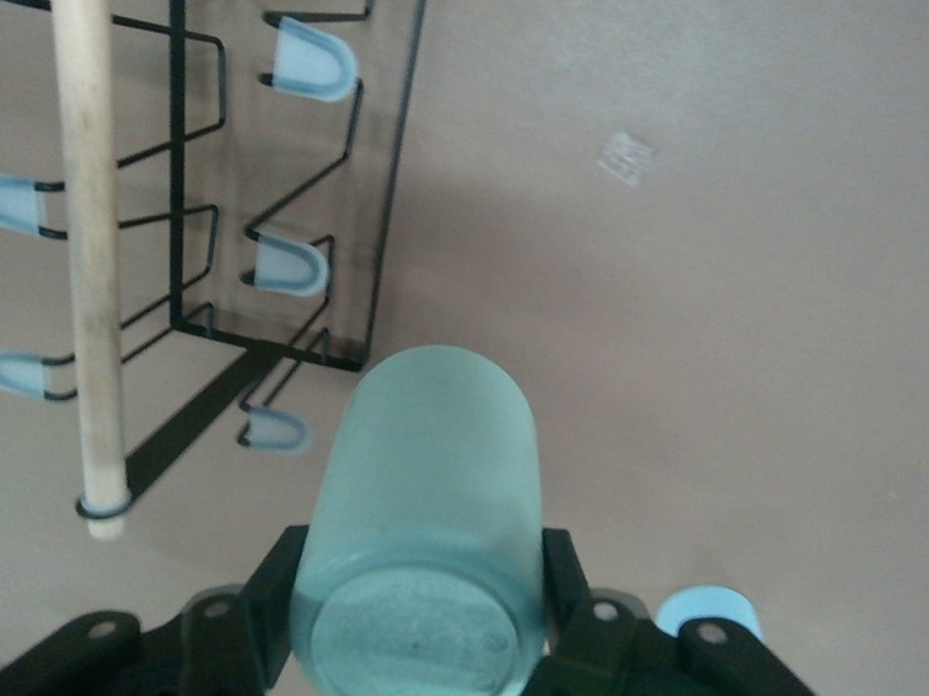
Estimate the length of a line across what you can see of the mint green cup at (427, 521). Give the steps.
True span ≈ 5.7 cm
Endpoints: (312, 521), (540, 521)
Span in pixels = 540 - 312 = 228 px
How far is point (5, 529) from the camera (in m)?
0.47
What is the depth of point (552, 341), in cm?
36.1
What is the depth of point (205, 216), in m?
0.35
